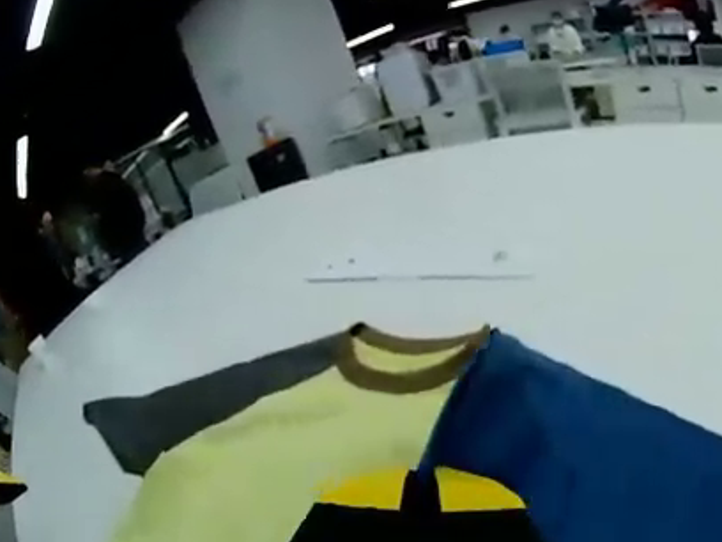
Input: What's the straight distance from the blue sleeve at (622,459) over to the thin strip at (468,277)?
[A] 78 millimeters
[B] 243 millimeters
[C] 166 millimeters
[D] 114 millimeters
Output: B
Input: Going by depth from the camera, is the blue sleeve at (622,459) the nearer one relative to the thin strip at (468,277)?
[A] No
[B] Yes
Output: B
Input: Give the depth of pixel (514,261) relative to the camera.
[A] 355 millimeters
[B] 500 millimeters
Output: A
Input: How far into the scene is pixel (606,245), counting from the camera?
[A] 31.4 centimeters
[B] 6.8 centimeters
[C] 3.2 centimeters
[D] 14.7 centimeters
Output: A
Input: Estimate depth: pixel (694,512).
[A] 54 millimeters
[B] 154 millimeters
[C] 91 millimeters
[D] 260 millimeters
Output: C
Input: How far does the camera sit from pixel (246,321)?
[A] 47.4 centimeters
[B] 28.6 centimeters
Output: A
